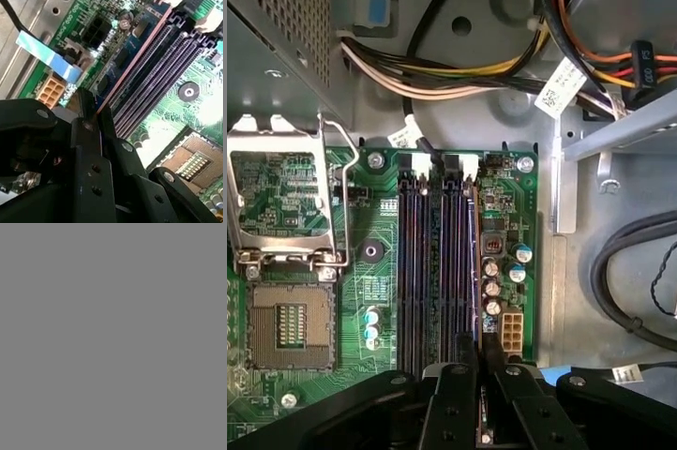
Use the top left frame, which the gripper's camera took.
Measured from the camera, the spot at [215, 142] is 7.7 inches away.
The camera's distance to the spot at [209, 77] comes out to 6.9 inches.
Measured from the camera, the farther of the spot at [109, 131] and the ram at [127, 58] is the ram at [127, 58].
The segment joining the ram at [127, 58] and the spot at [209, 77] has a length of 1.9 inches.
